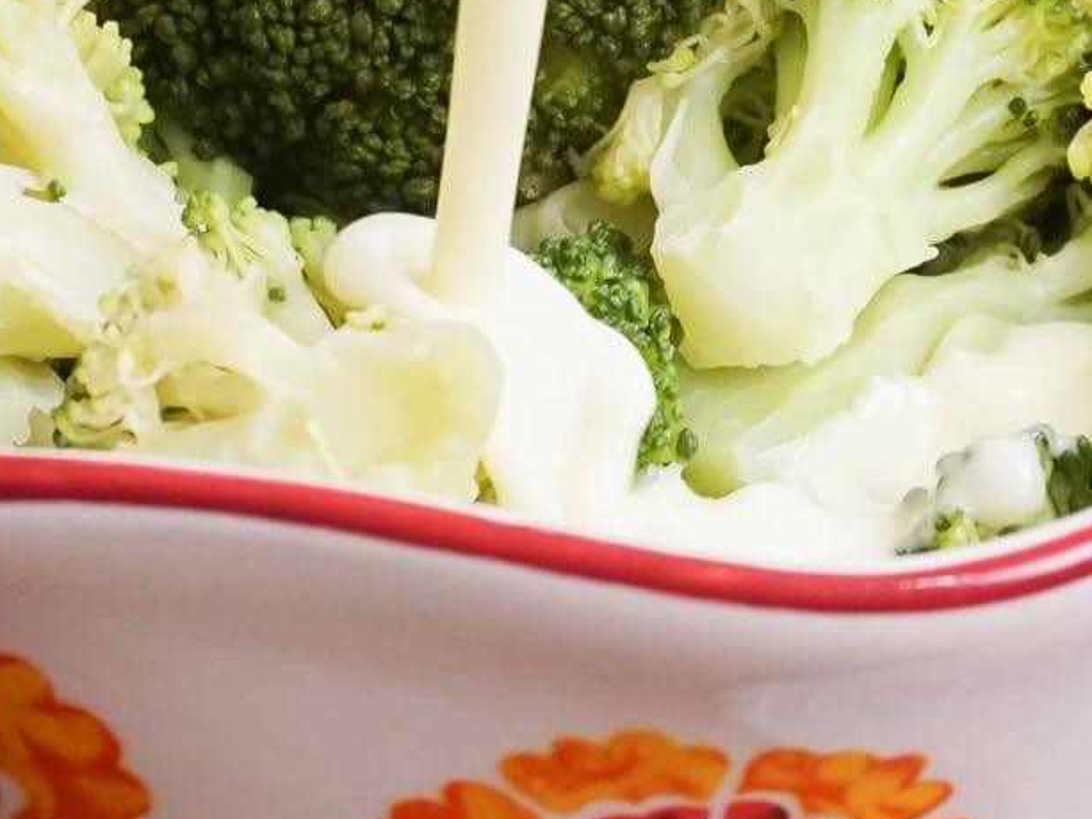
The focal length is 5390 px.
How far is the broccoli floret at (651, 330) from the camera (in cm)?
57.8
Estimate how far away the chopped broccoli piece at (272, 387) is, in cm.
53.2
